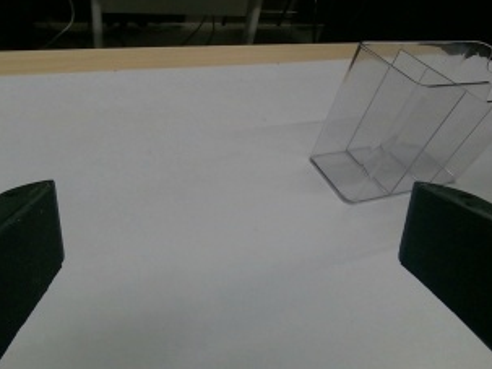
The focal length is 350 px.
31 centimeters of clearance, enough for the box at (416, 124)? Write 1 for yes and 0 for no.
1
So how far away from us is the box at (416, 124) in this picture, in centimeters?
22.8 centimeters from the camera.
